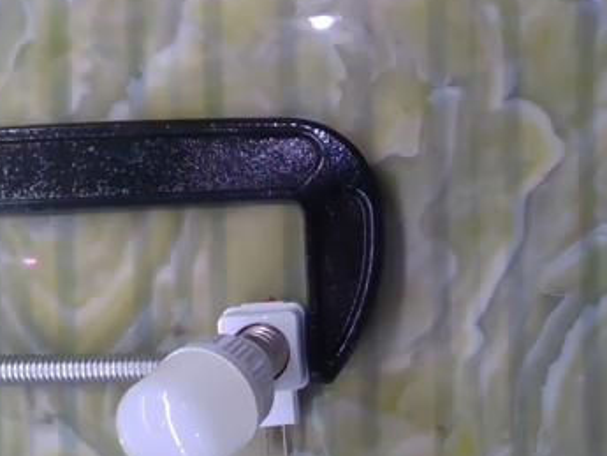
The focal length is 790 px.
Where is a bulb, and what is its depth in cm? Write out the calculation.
Location: (194, 409)
Endpoints: (158, 366), (238, 450)
Size in the image = sqrt((238 - 158)**2 + (450 - 366)**2) = 116 px
Real size ~ 4.7 cm
Depth = focal length * real size / size in the image = 790 * 4.7 / 116 = 32.0 cm
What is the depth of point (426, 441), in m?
0.424
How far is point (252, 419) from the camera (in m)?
0.324
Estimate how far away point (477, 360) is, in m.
0.425
